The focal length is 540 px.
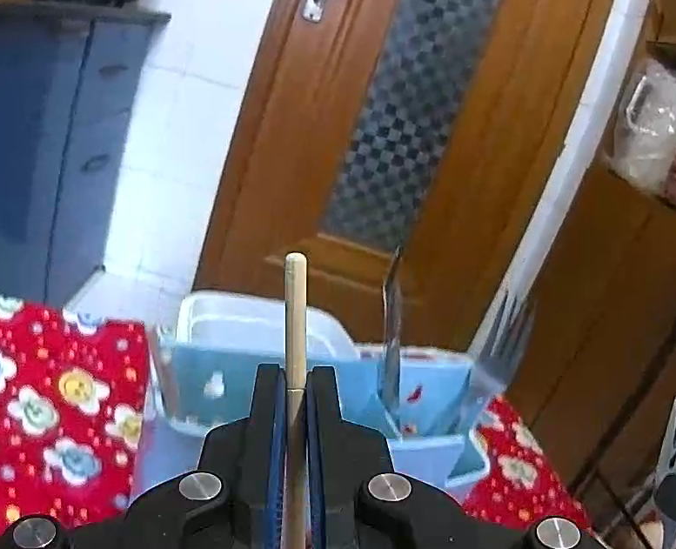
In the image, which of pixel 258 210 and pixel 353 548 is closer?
pixel 353 548

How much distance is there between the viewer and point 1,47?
611 millimetres

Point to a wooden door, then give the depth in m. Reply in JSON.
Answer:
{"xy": [433, 11], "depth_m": 1.247}

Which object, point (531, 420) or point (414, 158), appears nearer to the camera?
point (531, 420)

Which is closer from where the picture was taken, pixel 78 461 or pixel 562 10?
pixel 78 461

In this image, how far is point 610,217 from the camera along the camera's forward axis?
1.141 metres

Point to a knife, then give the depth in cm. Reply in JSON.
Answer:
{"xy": [391, 331], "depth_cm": 28.5}

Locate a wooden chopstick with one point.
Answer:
[295,305]

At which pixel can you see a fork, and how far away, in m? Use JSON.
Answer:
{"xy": [499, 341], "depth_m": 0.301}

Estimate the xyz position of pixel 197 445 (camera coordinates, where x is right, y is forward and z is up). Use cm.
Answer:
(-5.5, 20.0, -6.8)

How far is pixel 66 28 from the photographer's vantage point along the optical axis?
2.577 feet

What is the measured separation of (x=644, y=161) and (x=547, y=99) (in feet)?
1.146

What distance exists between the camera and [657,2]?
1.085 meters

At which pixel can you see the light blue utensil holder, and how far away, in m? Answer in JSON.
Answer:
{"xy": [217, 385], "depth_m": 0.261}

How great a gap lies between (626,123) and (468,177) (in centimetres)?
46.6

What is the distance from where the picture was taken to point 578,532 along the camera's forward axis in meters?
0.068

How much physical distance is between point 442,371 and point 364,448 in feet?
0.738

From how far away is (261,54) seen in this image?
1.276 metres

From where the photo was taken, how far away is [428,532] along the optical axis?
7.1cm

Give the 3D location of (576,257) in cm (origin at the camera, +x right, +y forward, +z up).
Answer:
(59.4, 124.7, 3.6)

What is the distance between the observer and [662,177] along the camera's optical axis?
1092mm

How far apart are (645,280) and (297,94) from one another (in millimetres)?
940
